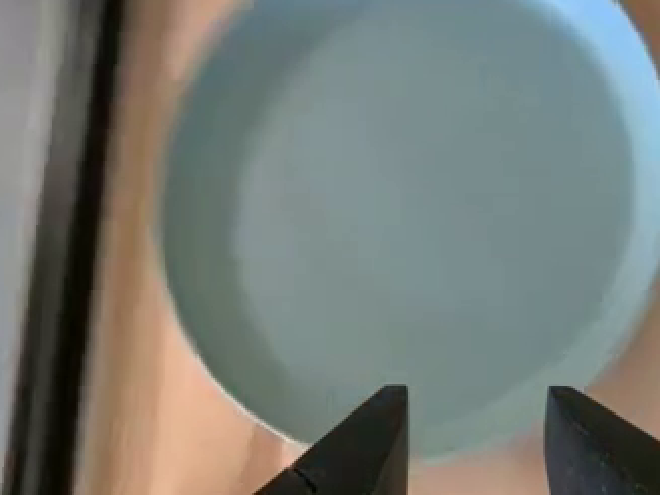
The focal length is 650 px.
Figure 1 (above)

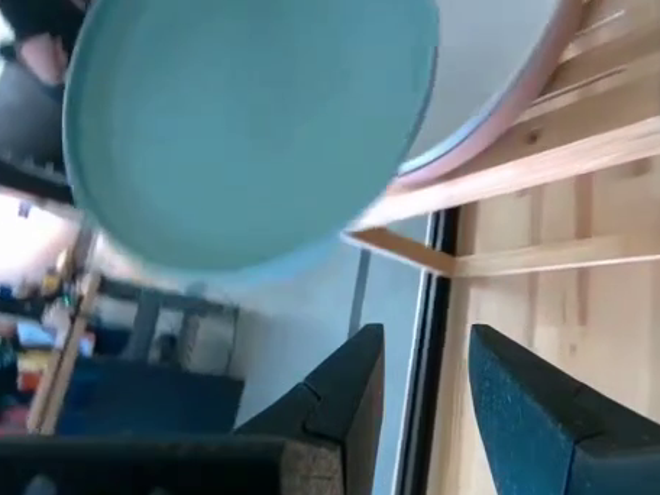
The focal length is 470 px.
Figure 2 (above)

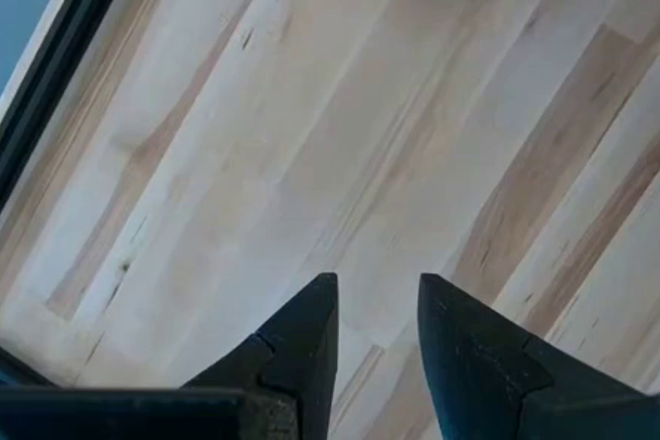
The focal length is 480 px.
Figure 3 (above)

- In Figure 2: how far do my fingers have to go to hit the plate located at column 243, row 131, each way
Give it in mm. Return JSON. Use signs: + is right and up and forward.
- {"right_mm": -79, "up_mm": 39, "forward_mm": 132}
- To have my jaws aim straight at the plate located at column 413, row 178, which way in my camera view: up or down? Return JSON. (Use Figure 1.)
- {"value": "up"}
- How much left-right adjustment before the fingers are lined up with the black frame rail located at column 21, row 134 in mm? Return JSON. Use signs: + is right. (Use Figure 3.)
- {"right_mm": -256}
